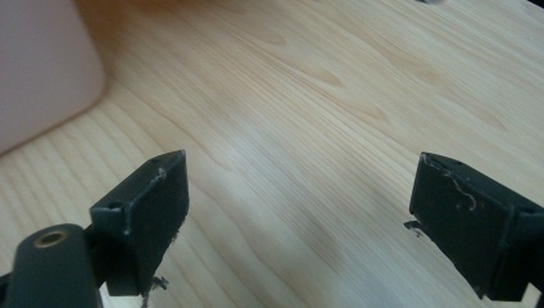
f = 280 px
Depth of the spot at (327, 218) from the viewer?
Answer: It's roughly 0.137 m from the lens.
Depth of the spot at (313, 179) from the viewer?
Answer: It's roughly 0.147 m from the lens.
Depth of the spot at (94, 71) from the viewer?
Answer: It's roughly 0.144 m from the lens.
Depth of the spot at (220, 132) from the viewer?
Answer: It's roughly 0.153 m from the lens.
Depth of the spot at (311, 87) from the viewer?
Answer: It's roughly 0.180 m from the lens.
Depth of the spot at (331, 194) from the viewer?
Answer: It's roughly 0.144 m from the lens.
